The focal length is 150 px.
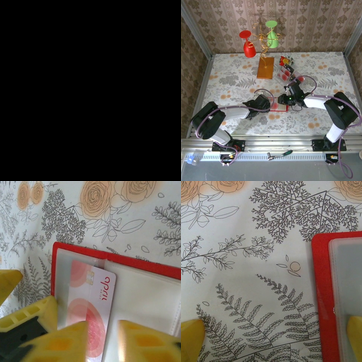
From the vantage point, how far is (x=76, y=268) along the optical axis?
0.145 metres

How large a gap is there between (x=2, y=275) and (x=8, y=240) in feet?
0.292

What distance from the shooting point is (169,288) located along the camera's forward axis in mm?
93

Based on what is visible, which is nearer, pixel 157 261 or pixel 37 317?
pixel 157 261

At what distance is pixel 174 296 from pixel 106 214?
3.30 inches

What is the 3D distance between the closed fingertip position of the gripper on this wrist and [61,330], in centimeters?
2.8

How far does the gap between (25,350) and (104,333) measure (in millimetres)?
82

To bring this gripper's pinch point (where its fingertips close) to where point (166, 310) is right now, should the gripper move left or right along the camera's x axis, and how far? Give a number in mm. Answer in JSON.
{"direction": "right", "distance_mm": 43}

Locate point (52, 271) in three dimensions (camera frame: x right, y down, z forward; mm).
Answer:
(-45, -1, 177)

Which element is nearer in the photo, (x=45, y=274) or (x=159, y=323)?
(x=159, y=323)

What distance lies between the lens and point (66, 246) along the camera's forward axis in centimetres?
15.8

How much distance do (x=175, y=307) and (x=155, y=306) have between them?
1.4 centimetres

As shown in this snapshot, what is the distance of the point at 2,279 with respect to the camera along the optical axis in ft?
0.702

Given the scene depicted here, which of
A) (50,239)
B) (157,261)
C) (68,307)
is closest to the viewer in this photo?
(157,261)

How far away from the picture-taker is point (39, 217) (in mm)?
198

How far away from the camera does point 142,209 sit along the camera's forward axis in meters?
0.103

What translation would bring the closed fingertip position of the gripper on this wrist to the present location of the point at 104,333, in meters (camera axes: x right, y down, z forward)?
(0.004, 0.020, 0.038)

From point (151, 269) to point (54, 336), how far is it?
2.91 inches

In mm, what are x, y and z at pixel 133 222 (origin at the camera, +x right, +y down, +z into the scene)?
(32, -37, 108)

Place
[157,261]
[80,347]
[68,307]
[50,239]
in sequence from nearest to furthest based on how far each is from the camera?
[80,347] < [157,261] < [68,307] < [50,239]

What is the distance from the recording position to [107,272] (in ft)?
0.400

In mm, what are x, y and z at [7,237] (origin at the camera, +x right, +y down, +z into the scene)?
(-149, -61, 275)

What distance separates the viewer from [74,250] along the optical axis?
15.0cm

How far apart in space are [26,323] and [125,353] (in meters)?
0.087

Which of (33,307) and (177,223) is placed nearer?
(177,223)

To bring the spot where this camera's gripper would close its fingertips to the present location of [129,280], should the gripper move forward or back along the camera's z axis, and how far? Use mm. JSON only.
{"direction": "forward", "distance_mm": 20}

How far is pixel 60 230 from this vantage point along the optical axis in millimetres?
168
